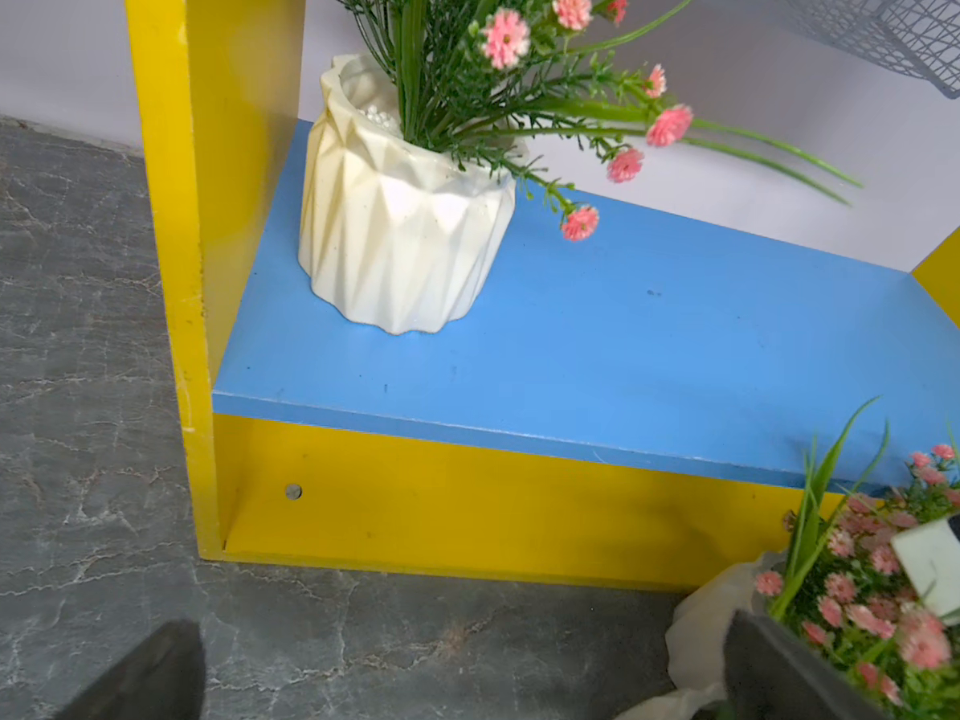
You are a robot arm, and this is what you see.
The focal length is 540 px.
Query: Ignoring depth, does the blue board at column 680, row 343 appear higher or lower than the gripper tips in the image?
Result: higher
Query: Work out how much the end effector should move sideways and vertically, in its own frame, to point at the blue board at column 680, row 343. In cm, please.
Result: 12.4 cm right, 4.5 cm down
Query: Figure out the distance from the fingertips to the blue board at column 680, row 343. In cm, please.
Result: 24.2 cm
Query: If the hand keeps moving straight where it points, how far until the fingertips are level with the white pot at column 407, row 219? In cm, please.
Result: 13.7 cm
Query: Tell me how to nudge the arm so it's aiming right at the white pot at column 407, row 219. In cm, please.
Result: 1.7 cm left, 3.6 cm up
